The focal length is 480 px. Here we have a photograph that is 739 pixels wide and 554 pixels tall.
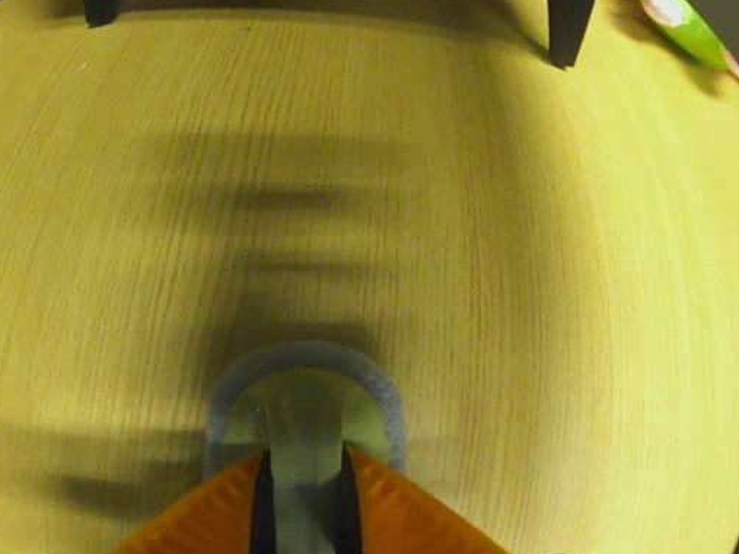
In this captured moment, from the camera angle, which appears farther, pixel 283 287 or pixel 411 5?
pixel 411 5

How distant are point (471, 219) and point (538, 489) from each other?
0.436 ft

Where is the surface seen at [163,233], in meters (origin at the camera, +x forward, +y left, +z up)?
(0.177, 0.081, 0.020)

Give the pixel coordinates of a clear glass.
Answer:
[306,408]

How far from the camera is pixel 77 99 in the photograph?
190 mm

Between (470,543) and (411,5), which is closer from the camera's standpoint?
(470,543)

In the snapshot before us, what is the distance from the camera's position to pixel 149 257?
0.17 meters

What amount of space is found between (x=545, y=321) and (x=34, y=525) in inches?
9.13

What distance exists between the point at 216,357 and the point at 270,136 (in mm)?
111

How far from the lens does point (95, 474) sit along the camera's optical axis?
143 mm

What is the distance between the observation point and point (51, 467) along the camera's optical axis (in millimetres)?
140

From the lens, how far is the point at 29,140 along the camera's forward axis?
17.9 cm

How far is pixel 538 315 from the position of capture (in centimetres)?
19.2

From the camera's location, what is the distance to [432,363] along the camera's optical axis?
0.18m

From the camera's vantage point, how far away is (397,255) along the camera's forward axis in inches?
7.49

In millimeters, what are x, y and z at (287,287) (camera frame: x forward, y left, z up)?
(178, 31, -5)

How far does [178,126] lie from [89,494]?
0.18 m

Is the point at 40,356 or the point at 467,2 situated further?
the point at 467,2
